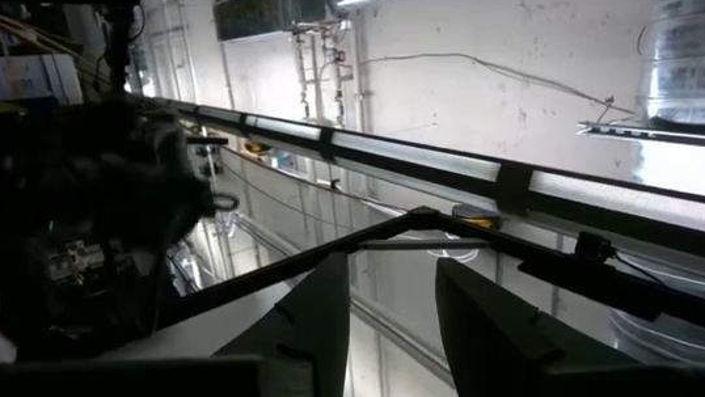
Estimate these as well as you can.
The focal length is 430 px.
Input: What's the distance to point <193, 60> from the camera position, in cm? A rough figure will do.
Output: Estimated at 522 cm.
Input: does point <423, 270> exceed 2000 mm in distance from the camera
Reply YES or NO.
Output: YES
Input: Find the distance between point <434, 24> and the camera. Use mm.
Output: Point <434, 24> sits about 2627 mm away.
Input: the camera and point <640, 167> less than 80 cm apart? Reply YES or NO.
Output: NO
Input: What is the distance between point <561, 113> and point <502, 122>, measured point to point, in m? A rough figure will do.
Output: roughly 0.34 m
